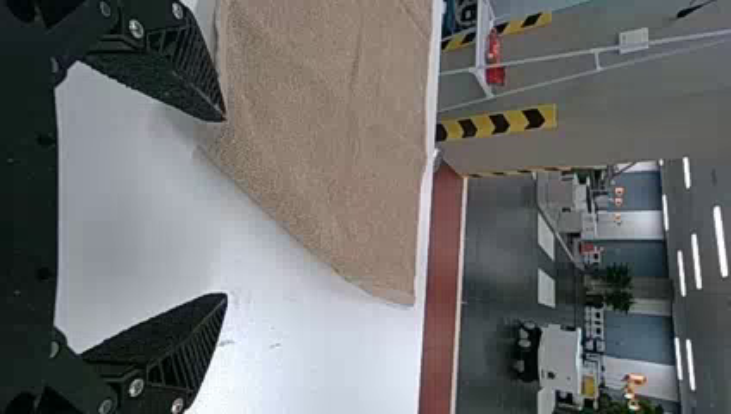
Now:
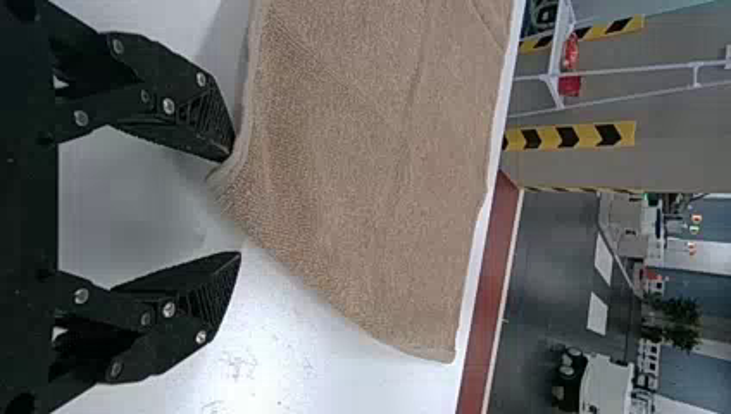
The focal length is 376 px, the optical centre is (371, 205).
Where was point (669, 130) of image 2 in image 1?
[583, 109]
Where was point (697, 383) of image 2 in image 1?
[635, 339]
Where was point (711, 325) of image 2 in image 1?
[642, 285]
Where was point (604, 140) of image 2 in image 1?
[531, 124]
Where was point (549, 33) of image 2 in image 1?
[472, 29]
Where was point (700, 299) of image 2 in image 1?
[630, 263]
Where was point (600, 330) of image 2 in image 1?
[550, 303]
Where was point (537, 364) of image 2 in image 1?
[497, 342]
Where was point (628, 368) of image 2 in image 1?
[576, 332]
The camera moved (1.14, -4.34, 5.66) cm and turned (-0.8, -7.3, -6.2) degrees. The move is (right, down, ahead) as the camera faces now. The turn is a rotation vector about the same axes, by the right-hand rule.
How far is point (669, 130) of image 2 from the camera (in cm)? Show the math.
In image 1: (583, 109)
Lens distortion: small
Corrected for the turn = (583, 109) rotated by (0.8, 7.3, 6.2) degrees = (663, 123)
Parallax in y = 123 − 130 = -7 px, too small to triangulate
Depth ≈ 171.0 cm
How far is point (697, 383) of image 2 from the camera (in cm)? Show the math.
In image 1: (635, 339)
Lens distortion: small
Corrected for the turn = (635, 339) rotated by (0.8, 7.3, 6.2) degrees = (694, 380)
Parallax in x = 694 − 697 = -3 px, too small to triangulate
Depth ≈ 1060.6 cm
